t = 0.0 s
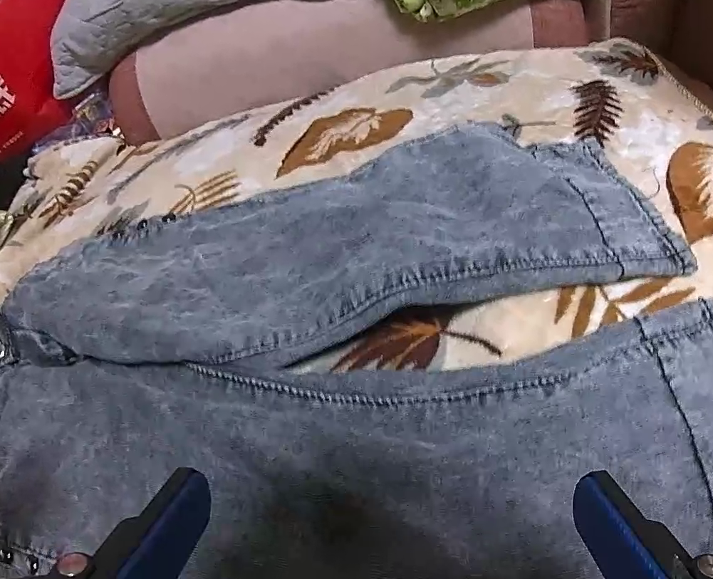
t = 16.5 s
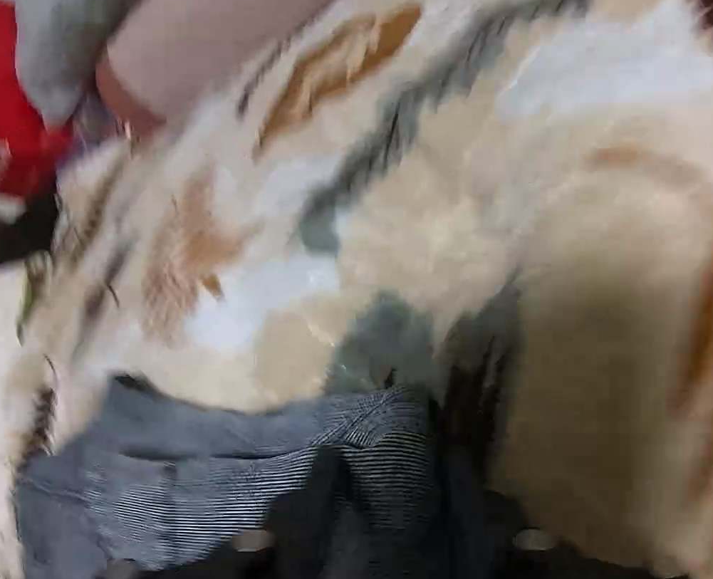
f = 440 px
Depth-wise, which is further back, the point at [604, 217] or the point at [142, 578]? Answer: the point at [604, 217]
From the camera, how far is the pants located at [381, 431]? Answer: 12.5cm
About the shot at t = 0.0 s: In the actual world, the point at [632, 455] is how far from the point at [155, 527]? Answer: 18.7cm
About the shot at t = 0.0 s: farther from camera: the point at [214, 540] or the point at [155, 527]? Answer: the point at [214, 540]
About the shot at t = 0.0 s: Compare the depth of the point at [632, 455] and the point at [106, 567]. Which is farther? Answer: the point at [632, 455]
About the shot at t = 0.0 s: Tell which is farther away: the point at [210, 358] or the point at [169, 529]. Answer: the point at [210, 358]
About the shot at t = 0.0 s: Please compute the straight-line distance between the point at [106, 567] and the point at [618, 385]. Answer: 21.5cm
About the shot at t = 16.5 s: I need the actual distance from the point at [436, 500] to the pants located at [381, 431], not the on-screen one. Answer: 2.8cm
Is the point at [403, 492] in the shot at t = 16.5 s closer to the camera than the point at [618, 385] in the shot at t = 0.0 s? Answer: yes
